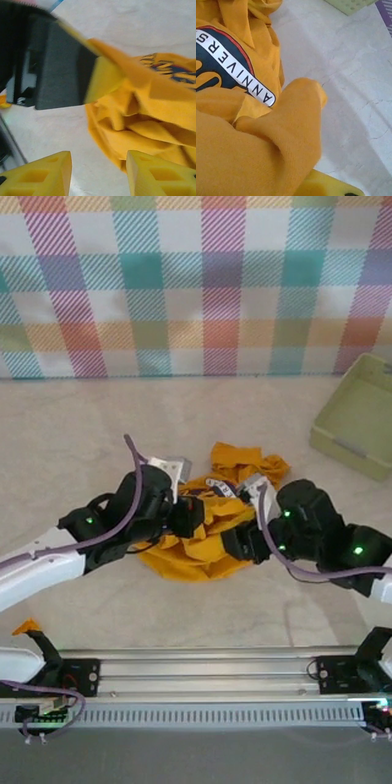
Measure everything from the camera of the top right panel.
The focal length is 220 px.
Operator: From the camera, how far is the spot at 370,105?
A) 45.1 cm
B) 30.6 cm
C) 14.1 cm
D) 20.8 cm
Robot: A) 45.1 cm
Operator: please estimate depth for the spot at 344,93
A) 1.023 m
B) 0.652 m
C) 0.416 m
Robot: C) 0.416 m
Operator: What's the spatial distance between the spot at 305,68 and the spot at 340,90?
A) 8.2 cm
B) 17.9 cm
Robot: A) 8.2 cm
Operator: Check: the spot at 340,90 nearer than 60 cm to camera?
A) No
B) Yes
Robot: B) Yes
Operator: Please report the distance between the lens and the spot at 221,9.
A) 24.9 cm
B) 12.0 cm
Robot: A) 24.9 cm
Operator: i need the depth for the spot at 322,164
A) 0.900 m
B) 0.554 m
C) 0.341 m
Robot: C) 0.341 m
